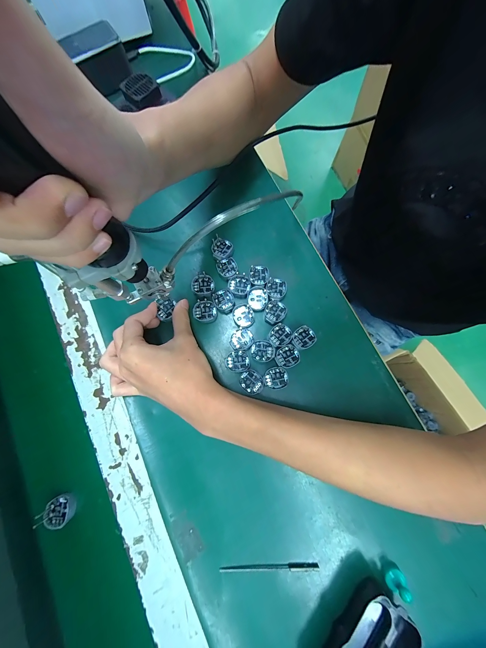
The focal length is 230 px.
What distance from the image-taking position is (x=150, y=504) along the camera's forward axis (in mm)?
247

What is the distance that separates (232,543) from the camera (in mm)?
236

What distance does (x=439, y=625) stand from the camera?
0.727ft

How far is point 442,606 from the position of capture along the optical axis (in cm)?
23.1

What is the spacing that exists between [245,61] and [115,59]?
9.81 inches

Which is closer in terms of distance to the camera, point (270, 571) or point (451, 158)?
point (451, 158)

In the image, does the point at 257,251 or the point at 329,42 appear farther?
the point at 257,251

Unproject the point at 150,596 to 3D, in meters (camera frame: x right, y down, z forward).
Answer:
(-0.093, 0.274, 0.232)

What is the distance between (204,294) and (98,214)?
0.587 feet

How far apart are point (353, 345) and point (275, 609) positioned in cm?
27.9

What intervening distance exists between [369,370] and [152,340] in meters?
0.26

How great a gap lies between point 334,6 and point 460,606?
55.0 cm

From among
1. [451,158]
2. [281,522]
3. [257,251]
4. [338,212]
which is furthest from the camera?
[338,212]

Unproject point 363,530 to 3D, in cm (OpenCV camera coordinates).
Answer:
(12.6, 21.5, 24.0)

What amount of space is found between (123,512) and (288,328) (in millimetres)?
268

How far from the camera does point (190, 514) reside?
0.24 metres

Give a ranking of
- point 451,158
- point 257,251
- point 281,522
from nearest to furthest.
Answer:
1. point 451,158
2. point 281,522
3. point 257,251

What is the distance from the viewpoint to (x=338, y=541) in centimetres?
23.7

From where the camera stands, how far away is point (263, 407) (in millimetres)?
222

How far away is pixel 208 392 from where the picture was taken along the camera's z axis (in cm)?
21.4

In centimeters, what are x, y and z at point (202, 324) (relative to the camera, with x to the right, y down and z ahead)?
(-4.9, 0.1, 28.0)

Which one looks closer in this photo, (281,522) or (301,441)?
(301,441)

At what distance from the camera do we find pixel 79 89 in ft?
0.26
